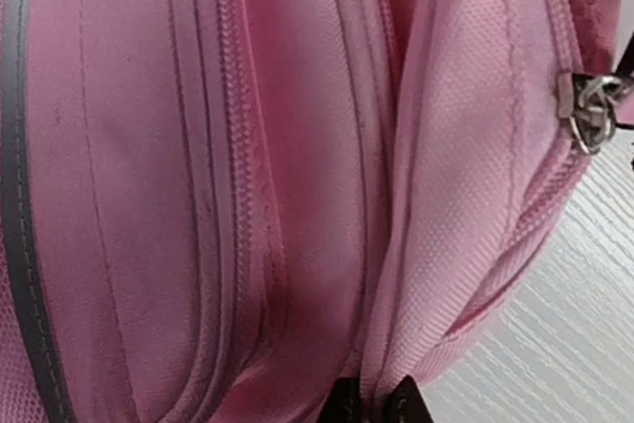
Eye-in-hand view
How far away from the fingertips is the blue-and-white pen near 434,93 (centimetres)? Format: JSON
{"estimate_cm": null}
